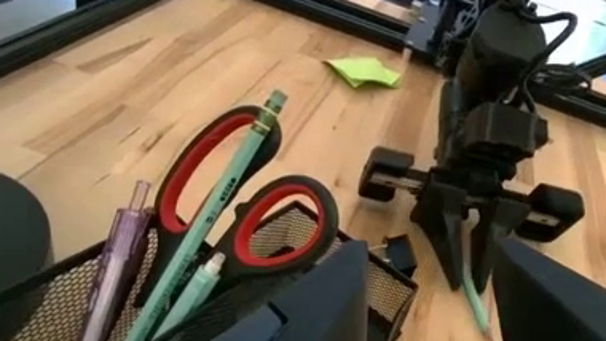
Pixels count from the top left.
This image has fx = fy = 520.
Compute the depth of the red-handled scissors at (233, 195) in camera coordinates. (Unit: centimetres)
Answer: 23.5 centimetres
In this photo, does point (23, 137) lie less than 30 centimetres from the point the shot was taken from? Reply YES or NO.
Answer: NO
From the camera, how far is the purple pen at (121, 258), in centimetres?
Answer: 22.5 centimetres
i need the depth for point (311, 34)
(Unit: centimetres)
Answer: 69.7 centimetres
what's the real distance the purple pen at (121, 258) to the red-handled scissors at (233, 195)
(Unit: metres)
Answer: 0.051 metres
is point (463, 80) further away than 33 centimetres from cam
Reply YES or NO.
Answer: YES
